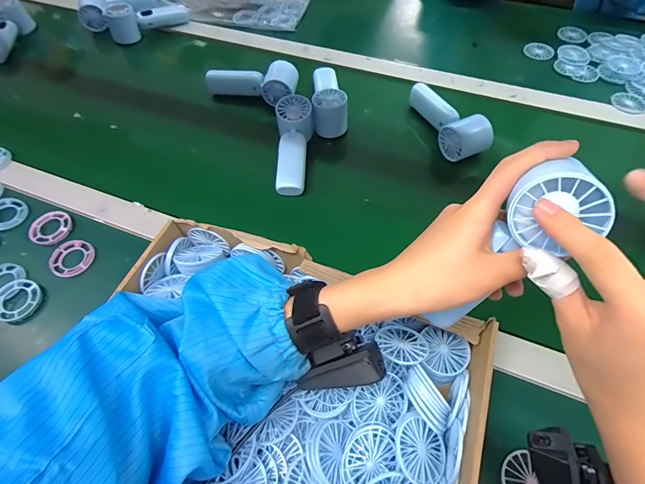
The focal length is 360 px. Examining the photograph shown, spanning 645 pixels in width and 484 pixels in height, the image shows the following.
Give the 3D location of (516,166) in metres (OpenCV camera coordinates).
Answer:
(0.125, -0.048, 0.230)

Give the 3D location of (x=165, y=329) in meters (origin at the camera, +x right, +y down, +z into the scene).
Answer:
(-0.124, 0.069, 0.282)

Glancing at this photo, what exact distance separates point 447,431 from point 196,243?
1.036 ft

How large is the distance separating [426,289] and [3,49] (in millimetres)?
862

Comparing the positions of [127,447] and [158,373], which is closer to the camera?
[127,447]

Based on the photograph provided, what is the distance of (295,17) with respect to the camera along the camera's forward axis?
2.425 feet

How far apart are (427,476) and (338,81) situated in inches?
22.57

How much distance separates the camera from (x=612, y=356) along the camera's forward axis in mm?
193

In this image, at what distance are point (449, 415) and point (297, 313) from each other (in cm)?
17.3

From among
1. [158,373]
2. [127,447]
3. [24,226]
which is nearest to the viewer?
[127,447]

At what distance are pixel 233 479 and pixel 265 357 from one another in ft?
0.34

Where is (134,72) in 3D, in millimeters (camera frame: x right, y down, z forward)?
(-418, -377, 797)

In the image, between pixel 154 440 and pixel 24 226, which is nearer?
pixel 154 440

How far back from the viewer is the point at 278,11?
75.1cm

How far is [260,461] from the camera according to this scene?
285 mm

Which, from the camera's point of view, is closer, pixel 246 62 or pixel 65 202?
pixel 65 202

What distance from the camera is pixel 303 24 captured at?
73.1 cm

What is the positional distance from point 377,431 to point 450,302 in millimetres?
140

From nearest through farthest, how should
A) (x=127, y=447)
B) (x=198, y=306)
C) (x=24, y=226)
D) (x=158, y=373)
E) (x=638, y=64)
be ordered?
(x=127, y=447), (x=158, y=373), (x=198, y=306), (x=24, y=226), (x=638, y=64)

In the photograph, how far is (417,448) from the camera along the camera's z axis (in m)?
0.29

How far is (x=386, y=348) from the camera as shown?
0.34 m

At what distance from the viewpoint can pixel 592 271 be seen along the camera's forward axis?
19.3 cm

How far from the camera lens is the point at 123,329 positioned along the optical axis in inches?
10.12
